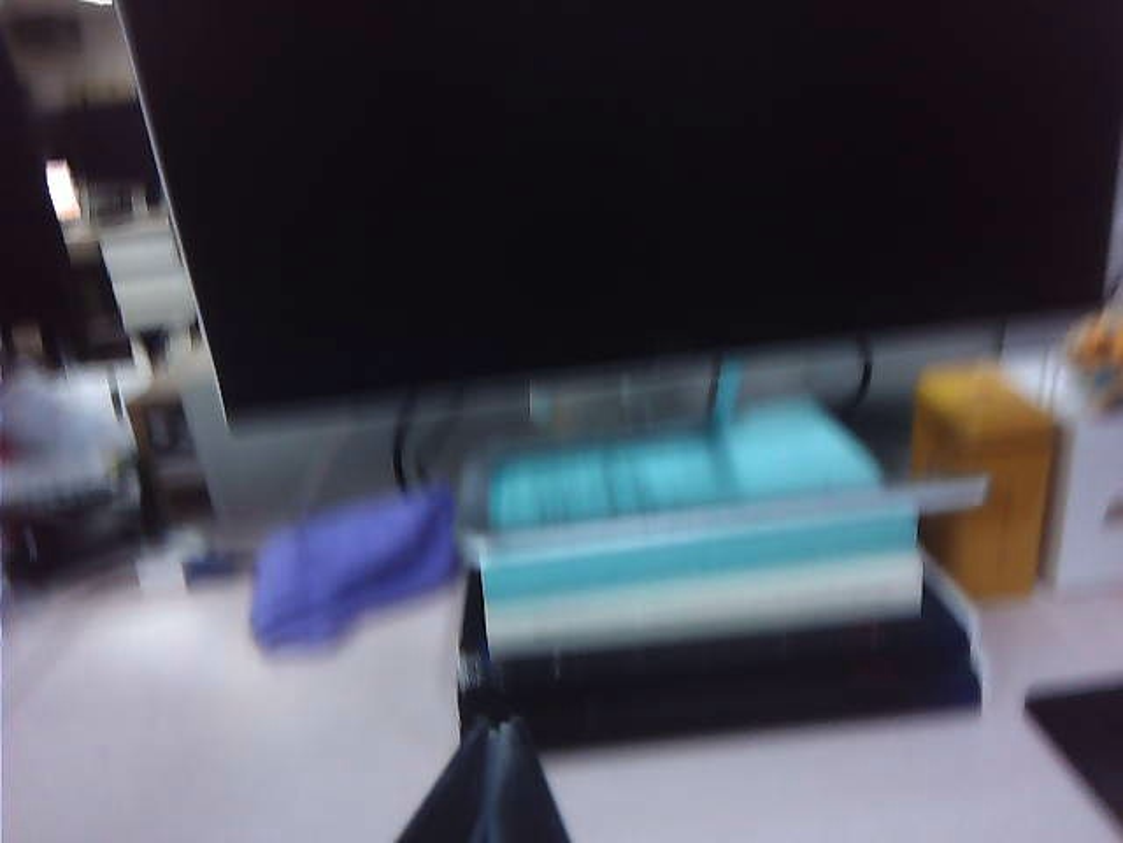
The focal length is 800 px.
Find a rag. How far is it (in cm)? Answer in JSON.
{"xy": [348, 562], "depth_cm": 58.7}
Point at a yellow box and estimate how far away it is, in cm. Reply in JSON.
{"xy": [983, 476], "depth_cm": 47.6}
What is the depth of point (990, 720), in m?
0.44
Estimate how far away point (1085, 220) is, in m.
0.46
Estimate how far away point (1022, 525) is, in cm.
51.1
